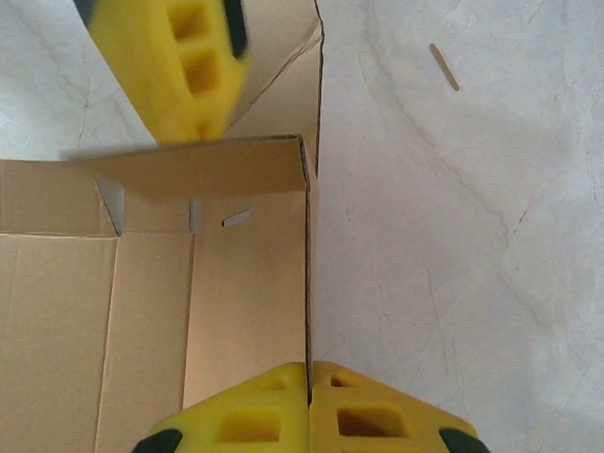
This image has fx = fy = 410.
Q1. Measure how far pixel [196, 300] and pixel [60, 125] are from each other. I need it in cm. Answer in a sentence.
A1. That's roughly 16.4 cm.

Q2. Measure how far pixel [495, 181] and pixel [330, 381] are from each other. I need it in cm. Answer in a sentence.
A2. That's roughly 23.8 cm.

Q3. Measure how far pixel [193, 44] and pixel [585, 18] are from each other. I need it in cm. Answer in a sentence.
A3. That's roughly 32.5 cm.

Q4. Checking: how far is pixel [330, 381] from my camera right now? I need it in cm. Tell me briefly.
A4. Depth: 8.1 cm.

Q5. how far away is pixel [193, 44] from the camera in this shot
I need it in cm. Tell me briefly.
A5. Around 10.4 cm.

Q6. which is deeper pixel [196, 300] or pixel [585, 18]
Tell me briefly.
A6. Pixel [585, 18], I'd say.

Q7. depth from camera for pixel [60, 125]
I need it in cm. Tell me briefly.
A7. Roughly 28.7 cm.

Q8. What's the depth to pixel [495, 181]? I need it in cm. Answer in a sentence.
A8. The camera is 27.5 cm from pixel [495, 181].

